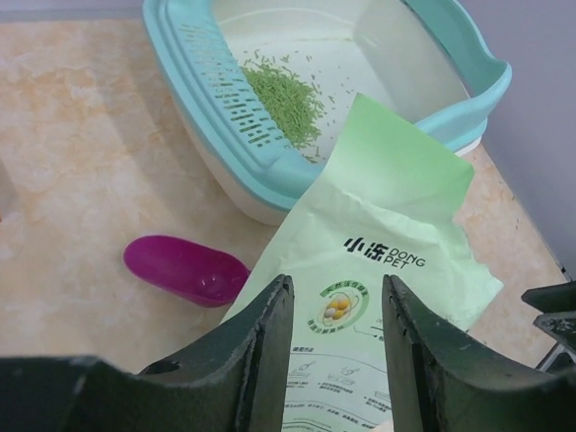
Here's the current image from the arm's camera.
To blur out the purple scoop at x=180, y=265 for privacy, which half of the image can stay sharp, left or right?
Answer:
right
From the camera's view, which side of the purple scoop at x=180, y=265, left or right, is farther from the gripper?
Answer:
left
